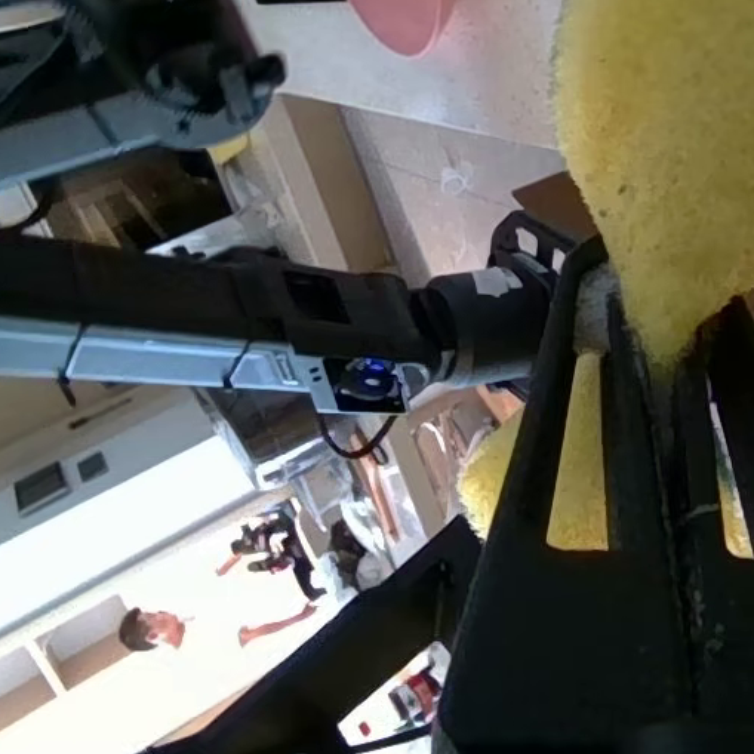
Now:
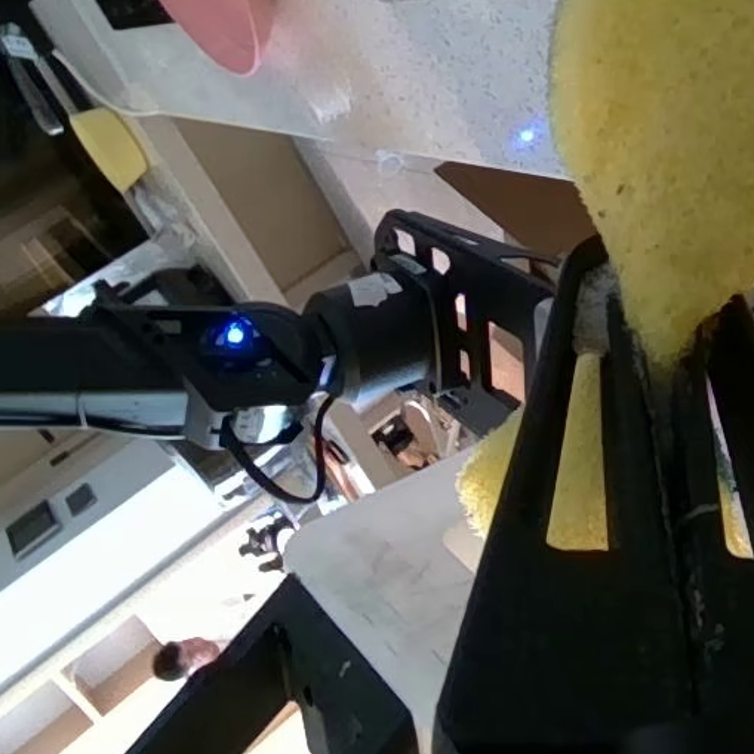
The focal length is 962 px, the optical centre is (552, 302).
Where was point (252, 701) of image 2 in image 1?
[404, 633]
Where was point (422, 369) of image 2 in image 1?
[528, 366]
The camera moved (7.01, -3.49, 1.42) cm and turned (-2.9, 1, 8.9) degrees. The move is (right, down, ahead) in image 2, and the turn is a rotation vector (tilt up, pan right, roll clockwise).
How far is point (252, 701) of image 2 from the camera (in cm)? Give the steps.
Same point in image 1: (404, 633)
Lens distortion: small
Without the rotation = (404, 633) rotated by (2.9, -1, -8.9) degrees = (438, 600)
Parallax in x = 438 − 252 = 186 px
Pixels from centre = 438 − 552 = -114 px
Depth = (focal length × move right − pixels from centre × move ahead) ÷ parallax = (962 × 7.01 − (-114) × 1.42) ÷ 186 = (6743.62 − (-161.88)) ÷ 186 = 6905.5 ÷ 186 = 37.1 cm
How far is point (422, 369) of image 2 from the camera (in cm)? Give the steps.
Same point in image 1: (528, 366)
Lens distortion: small
Without the rotation = (528, 366) rotated by (2.9, -1, -8.9) degrees = (518, 322)
Parallax in x = 518 − 422 = 96 px
Pixels from centre = 518 − 552 = -34 px
Depth = (focal length × move right − pixels from centre × move ahead) ÷ parallax = (962 × 7.01 − (-34) × 1.42) ÷ 96 = (6743.62 − (-48.28)) ÷ 96 = 6791.9 ÷ 96 = 70.7 cm
